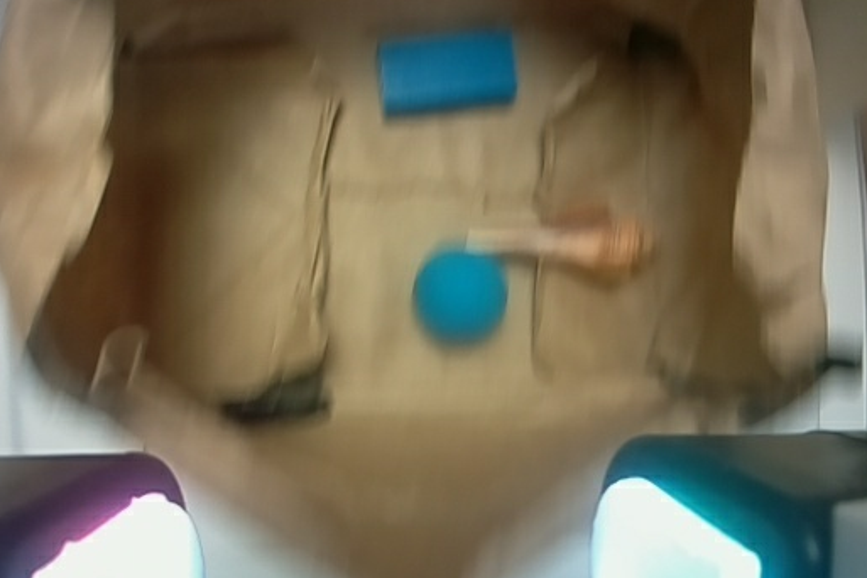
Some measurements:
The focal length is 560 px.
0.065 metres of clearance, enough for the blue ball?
yes
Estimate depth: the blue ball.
Looking through the camera, the blue ball is about 0.227 metres away.
